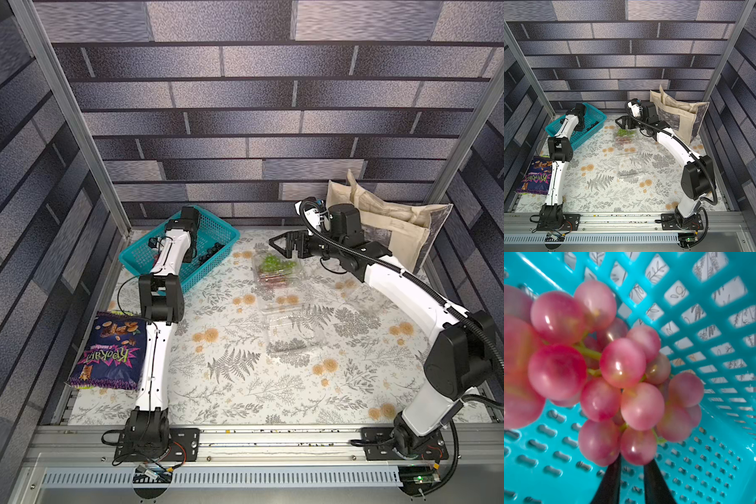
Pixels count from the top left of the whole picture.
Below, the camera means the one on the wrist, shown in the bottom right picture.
The forward offset of the teal basket at pixel [753, 404] from the gripper's fingertips along the tool axis is 0.009 metres.
The side of the gripper that the teal basket at pixel [753, 404] is on is the right.
For the jaws to point directly at the teal basket at pixel [753, 404], the camera frame direction is up.
